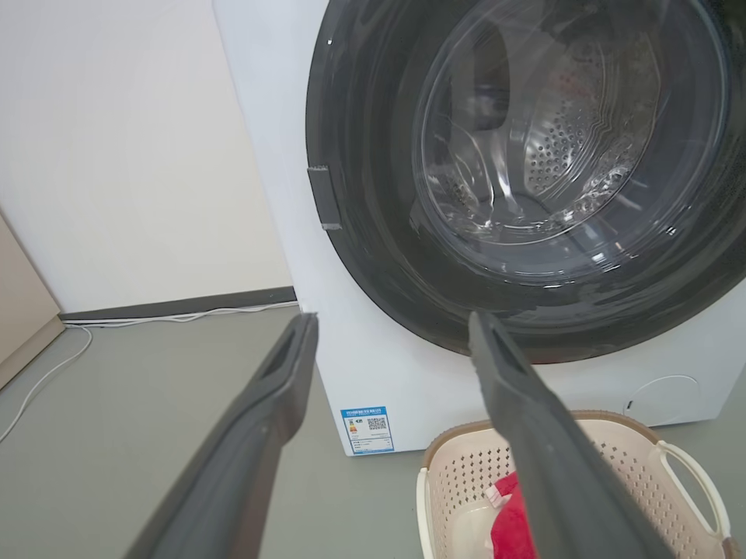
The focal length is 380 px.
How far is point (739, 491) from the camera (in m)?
0.533
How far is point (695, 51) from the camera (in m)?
0.340
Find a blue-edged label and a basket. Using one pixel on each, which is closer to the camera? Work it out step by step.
Blue-edged label: at (364, 420), depth ≈ 59.2 cm
Basket: at (468, 455), depth ≈ 52.9 cm
Compare the depths: 52.9 < 59.2
Answer: basket
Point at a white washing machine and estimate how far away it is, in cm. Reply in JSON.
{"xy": [544, 160], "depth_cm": 42.0}
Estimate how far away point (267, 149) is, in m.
0.385
